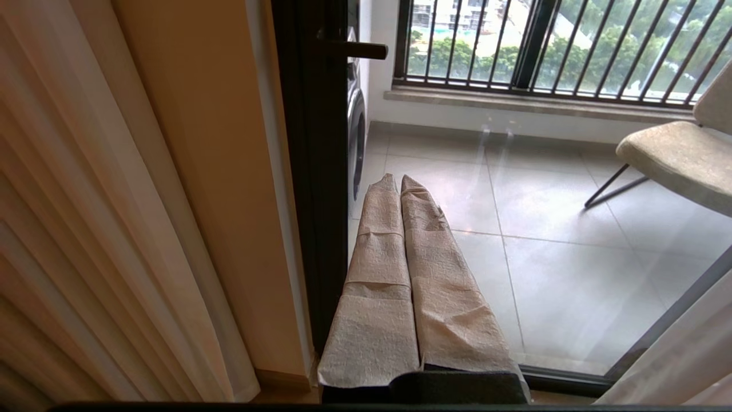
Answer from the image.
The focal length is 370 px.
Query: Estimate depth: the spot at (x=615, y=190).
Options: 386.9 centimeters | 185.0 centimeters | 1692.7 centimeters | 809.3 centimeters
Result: 185.0 centimeters
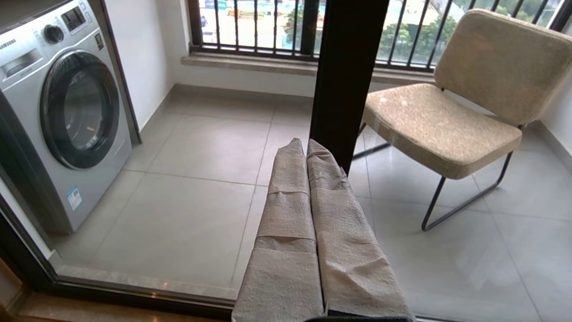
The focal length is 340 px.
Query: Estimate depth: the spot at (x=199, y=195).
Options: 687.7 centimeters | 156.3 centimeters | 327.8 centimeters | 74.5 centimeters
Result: 156.3 centimeters
